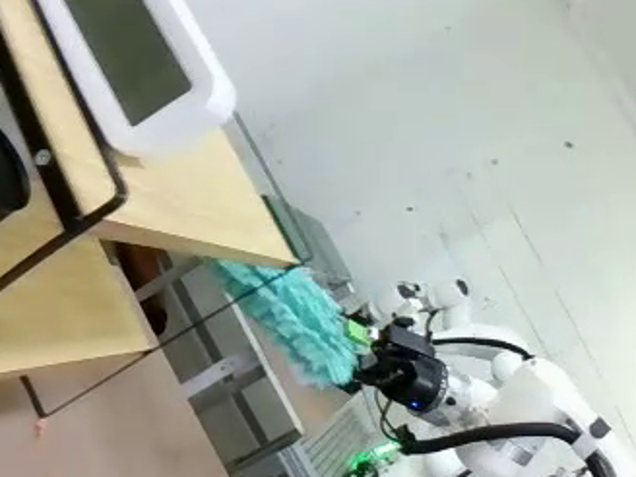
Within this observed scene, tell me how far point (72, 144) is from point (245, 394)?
11.430 feet

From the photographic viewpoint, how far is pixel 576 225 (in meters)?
3.311

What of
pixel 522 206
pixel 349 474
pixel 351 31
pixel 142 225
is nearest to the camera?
pixel 142 225

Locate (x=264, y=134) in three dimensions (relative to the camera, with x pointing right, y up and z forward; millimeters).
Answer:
(-279, 554, 3706)

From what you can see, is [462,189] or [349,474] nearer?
[349,474]

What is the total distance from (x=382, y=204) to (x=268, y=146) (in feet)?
2.227

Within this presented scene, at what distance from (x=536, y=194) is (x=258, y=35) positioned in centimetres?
155.4

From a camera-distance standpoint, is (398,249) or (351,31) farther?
(398,249)

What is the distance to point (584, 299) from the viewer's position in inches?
128.61

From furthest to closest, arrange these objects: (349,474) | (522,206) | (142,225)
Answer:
(522,206)
(349,474)
(142,225)

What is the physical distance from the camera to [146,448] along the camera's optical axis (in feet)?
2.976

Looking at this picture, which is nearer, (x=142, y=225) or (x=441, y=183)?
(x=142, y=225)

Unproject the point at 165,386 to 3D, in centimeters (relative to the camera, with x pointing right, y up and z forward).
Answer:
(-23.9, -22.9, 106.4)

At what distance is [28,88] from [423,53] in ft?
11.219

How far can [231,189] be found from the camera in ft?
1.977

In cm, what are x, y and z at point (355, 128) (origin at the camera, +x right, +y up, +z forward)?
(19.4, 56.6, 359.4)

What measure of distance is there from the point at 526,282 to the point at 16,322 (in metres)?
3.101

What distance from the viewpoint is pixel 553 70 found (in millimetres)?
3388

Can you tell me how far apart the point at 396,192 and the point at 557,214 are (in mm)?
810

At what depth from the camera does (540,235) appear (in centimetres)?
334.9

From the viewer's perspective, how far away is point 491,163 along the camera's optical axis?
343.4 centimetres

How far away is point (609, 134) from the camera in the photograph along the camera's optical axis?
3.300 m

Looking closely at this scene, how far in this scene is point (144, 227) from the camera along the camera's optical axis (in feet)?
1.174
